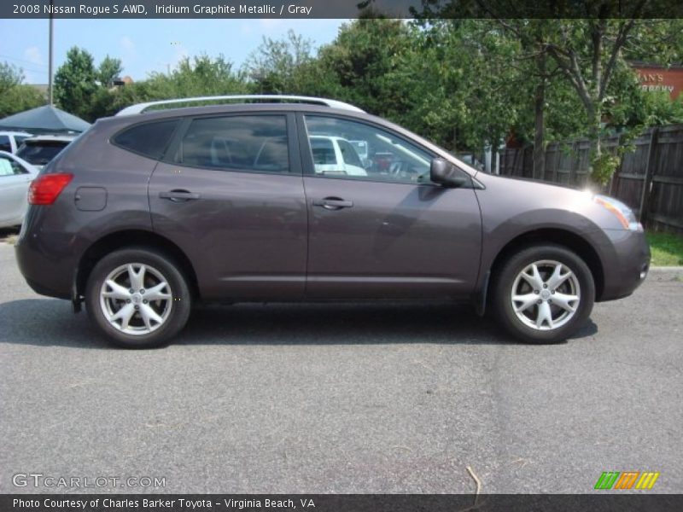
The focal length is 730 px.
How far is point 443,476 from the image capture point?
3.51 m

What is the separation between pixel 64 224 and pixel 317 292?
195cm

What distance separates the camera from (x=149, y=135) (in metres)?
5.66

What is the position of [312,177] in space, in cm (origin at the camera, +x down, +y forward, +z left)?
(-59, 552, 22)

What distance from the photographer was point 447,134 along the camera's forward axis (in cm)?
2614

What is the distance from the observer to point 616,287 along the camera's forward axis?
222 inches

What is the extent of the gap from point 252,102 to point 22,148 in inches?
508

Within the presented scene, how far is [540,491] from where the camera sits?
11.0 feet

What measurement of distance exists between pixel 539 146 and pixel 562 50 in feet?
15.7

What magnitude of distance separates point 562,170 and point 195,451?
1783 cm

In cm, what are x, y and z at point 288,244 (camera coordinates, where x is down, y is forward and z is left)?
(-9, 545, 39)

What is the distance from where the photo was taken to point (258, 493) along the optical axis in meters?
3.32

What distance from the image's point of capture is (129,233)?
5.53 m

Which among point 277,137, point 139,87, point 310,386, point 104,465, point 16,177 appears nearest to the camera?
point 104,465

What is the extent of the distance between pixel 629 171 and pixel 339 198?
1042 cm

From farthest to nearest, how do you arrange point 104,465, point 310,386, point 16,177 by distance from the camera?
point 16,177 > point 310,386 > point 104,465

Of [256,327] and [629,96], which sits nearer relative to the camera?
[256,327]

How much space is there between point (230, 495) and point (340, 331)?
9.44ft

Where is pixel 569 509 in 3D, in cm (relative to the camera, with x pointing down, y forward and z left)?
(112, 321, -101)

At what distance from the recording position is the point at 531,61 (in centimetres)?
1291

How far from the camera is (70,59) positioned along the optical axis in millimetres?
69062

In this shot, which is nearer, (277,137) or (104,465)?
(104,465)

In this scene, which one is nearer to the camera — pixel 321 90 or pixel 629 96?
pixel 629 96
